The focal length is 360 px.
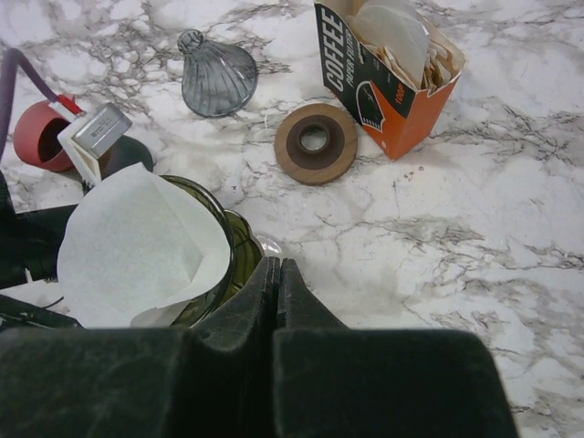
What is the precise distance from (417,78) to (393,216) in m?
0.157

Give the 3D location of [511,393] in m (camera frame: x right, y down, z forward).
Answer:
(0.216, 0.171, 0.352)

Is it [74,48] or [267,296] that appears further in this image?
[74,48]

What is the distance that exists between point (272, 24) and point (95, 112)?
306 millimetres

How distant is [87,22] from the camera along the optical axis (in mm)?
554

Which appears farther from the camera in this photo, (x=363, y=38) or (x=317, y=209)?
(x=317, y=209)

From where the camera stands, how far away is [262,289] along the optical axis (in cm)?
10.6

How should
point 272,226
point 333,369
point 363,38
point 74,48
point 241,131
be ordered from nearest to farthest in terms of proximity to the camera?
point 333,369, point 363,38, point 272,226, point 241,131, point 74,48

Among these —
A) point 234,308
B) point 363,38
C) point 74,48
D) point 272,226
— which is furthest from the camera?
point 74,48

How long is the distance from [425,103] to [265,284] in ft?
0.870

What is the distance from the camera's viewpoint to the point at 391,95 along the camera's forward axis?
0.320 meters

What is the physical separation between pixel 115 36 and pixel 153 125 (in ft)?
0.563

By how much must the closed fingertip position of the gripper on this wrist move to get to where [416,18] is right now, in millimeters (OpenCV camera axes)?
(95, -167, 109)

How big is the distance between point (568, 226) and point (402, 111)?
0.220 metres

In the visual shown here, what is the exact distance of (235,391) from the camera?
5.2 cm

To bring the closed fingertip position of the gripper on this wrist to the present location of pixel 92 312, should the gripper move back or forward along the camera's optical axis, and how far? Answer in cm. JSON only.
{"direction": "forward", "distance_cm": 5.8}

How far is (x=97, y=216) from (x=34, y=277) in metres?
0.114

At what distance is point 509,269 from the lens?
14.64 inches

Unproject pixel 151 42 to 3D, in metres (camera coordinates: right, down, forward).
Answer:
(-0.211, -0.263, 0.521)

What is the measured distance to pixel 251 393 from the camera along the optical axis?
0.056 m

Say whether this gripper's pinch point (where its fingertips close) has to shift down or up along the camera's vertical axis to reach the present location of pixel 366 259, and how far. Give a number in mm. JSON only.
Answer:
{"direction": "down", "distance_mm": 23}

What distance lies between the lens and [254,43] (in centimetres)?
48.5

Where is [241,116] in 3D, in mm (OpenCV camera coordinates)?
(-70, -138, 468)

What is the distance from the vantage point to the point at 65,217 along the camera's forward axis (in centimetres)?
28.0

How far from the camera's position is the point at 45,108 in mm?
382

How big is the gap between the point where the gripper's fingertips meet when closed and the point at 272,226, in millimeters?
285

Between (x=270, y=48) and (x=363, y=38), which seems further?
(x=270, y=48)
